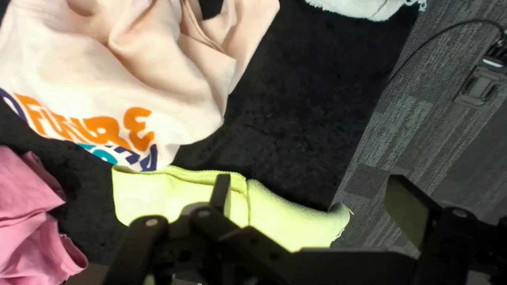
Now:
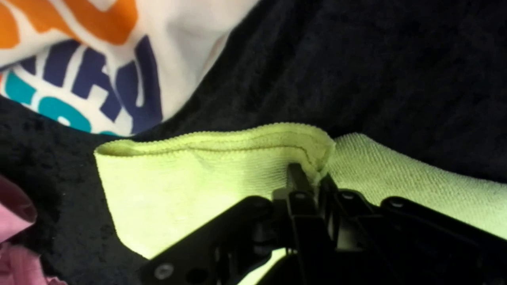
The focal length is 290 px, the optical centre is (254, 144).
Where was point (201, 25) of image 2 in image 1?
[177, 146]
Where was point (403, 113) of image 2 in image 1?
[276, 170]
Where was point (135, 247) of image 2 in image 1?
[124, 222]
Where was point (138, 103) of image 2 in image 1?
[147, 166]
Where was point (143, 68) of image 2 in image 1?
[153, 156]
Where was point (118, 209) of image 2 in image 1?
[118, 199]
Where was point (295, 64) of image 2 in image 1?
[224, 141]
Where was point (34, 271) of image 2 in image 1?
[52, 229]
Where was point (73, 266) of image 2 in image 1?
[77, 229]
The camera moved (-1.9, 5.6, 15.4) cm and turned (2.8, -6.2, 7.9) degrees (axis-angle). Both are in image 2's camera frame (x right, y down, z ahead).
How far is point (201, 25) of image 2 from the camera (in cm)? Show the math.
Same point in image 1: (177, 146)
Lens distortion: small
Without the rotation = (177, 146) rotated by (-2.8, 6.2, -7.9) degrees = (211, 168)
Parallax in y = 168 − 25 = 143 px
Pixels from centre = 168 − 144 = 24 px
Depth = (focal length × move down − pixels from centre × move ahead) / parallax = (290 × 5.6 − 24 × 15.4) / 143 = (1624 − 369.6) / 143 = 1254.4 / 143 = 8.8 cm
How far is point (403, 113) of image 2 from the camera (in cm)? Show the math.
Same point in image 1: (276, 170)
Lens distortion: small
Without the rotation = (276, 170) rotated by (-2.8, 6.2, -7.9) degrees = (313, 179)
Parallax in x = 313 − 403 = -90 px
Pixels from centre = 313 − 254 = 59 px
Depth = (focal length × move right − pixels from centre × move ahead) / parallax = (290 × (-1.9) − 59 × 15.4) / (-90) = (-551 − 908.6) / (-90) = -1459.6 / (-90) = 16.2 cm
